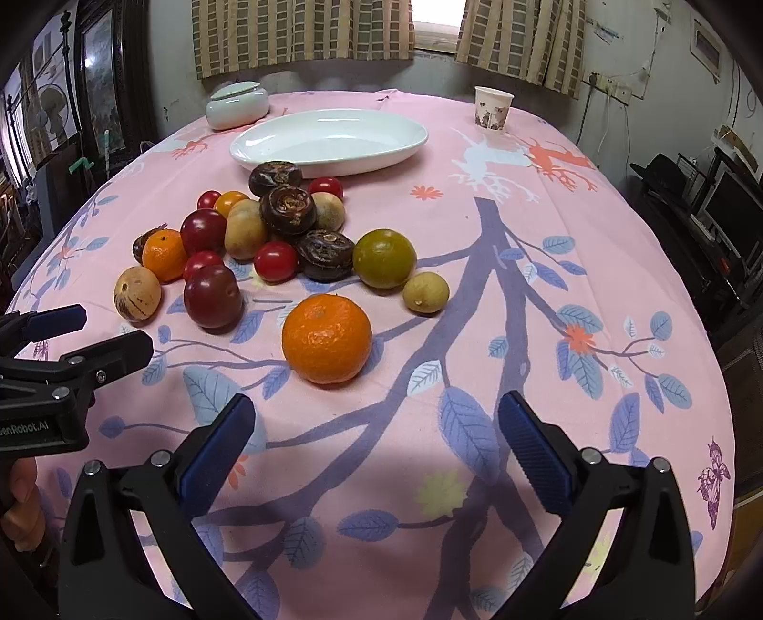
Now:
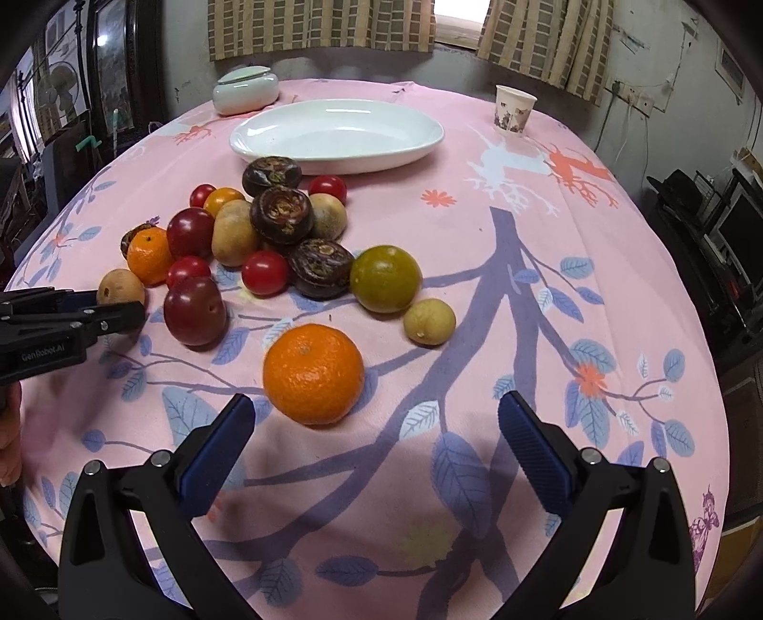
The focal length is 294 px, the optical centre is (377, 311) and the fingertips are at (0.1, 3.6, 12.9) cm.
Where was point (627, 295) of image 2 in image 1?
[609, 267]
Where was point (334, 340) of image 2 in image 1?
[344, 304]
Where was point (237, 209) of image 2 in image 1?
[247, 207]
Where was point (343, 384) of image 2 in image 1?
[355, 339]
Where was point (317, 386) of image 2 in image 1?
[332, 340]
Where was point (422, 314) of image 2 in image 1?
[418, 284]
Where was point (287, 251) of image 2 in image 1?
[295, 240]
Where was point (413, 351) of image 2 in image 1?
[413, 320]
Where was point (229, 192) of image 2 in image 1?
[236, 195]
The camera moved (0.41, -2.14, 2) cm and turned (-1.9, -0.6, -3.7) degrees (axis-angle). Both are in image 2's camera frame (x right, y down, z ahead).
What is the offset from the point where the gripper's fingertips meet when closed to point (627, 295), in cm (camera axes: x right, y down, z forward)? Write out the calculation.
Match in image 1: (609, 267)
Lens distortion: too large to triangulate
Depth by eye: about 19.4 cm
Right of the camera: about 22.6 cm
Down from the camera: about -1.4 cm
From the fingertips = (right, down, depth) - fingertips = (22.6, -1.4, 19.4) - (0.1, 3.6, 12.9) = (22.5, -5.0, 6.5) cm
Between the fingers? no
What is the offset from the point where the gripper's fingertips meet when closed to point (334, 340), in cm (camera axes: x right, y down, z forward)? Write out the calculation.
Match in image 1: (344, 304)
Lens distortion: small
With the camera's turn undone = (344, 304) rotated by (1.9, 0.6, 3.7) degrees = (348, 292)
Shift in y = 292 - 340 = -48 px
Pixels from centre = 292 - 311 = -19 px
Depth = (focal length * move down - pixels from centre * move ahead) / shift = (294 * (-2.14) - (-19) * 2) / (-48) = (-629.16 - (-38)) / (-48) = -591.16 / (-48) = 12.3 cm
Right of the camera = (x - centre x) * depth / focal length = (334 - 377) * 12.3 / 294 = -1.8 cm
Down from the camera = (y - centre y) * depth / focal length = (340 - 311) * 12.3 / 294 = 1.2 cm
From the fingertips = (right, down, depth) - fingertips = (-1.8, 1.2, 12.3) - (0.1, 3.6, 12.9) = (-1.9, -2.4, -0.6) cm
Between the fingers? no
